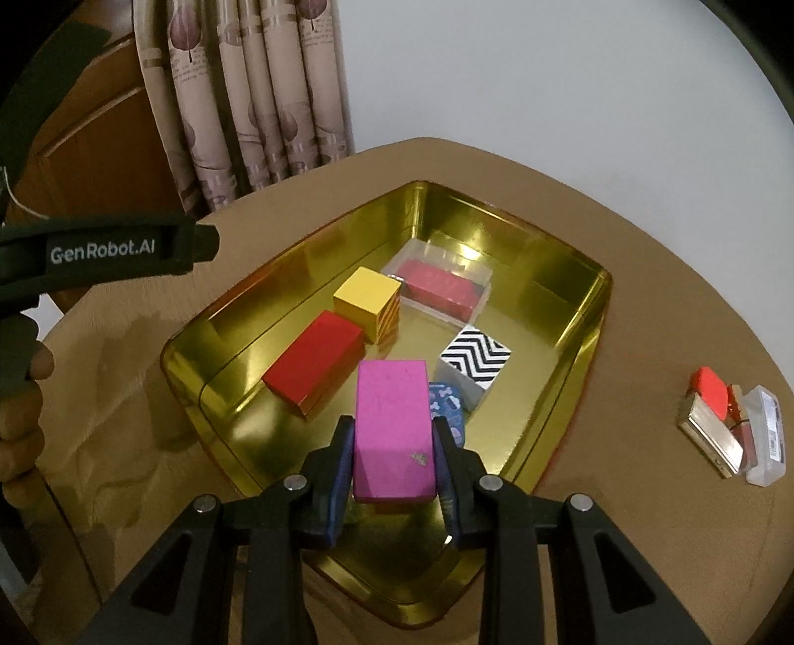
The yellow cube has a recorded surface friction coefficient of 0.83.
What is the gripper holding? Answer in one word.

Block

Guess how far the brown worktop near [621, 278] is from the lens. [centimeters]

roughly 23.8 cm

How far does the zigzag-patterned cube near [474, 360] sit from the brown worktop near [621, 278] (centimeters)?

roughly 21.5 cm

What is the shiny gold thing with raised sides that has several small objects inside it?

It is a gold-coloured metallic tray.

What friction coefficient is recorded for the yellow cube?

The yellow cube's recorded friction coefficient is 0.83.

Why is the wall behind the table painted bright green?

The wall isn't bright green; it is a pale greyish white.

